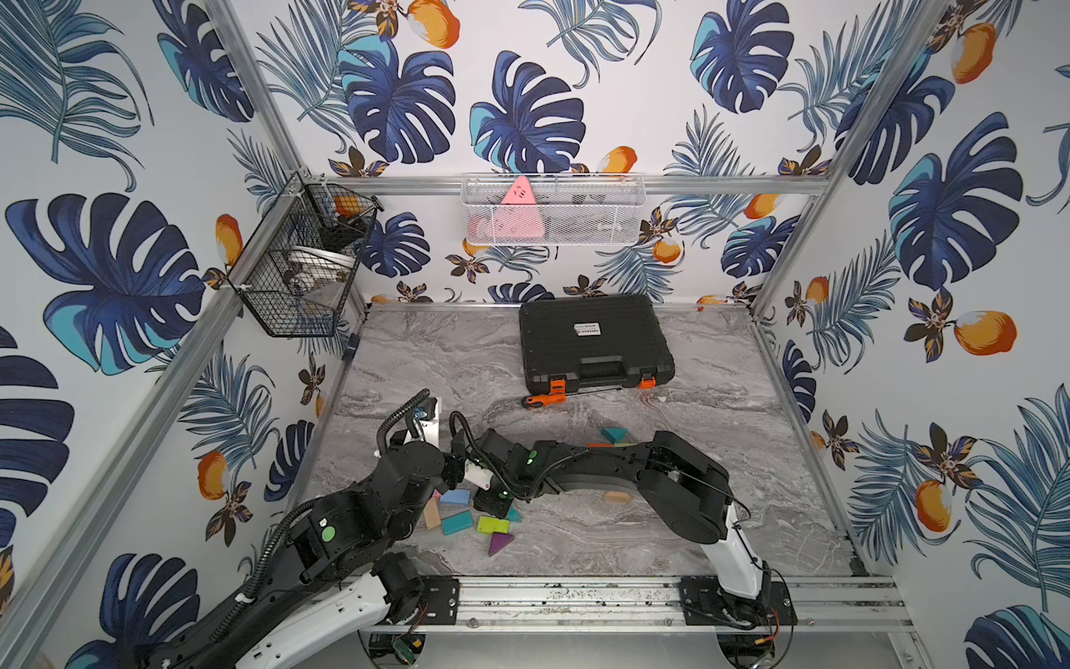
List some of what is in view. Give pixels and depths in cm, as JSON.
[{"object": "aluminium base rail", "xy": [486, 603], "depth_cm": 77.2}, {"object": "teal rectangular block", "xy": [458, 522], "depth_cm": 84.7}, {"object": "purple triangle block", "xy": [499, 541], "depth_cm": 81.6}, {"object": "black corner bracket", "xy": [355, 338], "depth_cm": 116.3}, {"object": "black plastic tool case", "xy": [573, 342], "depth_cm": 108.5}, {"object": "black wire basket", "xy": [292, 277], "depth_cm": 84.9}]
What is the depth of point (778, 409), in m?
1.026
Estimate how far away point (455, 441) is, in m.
0.621
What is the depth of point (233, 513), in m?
0.752
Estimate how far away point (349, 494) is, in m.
0.509
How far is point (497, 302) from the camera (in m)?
1.286
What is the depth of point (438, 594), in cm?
77.4
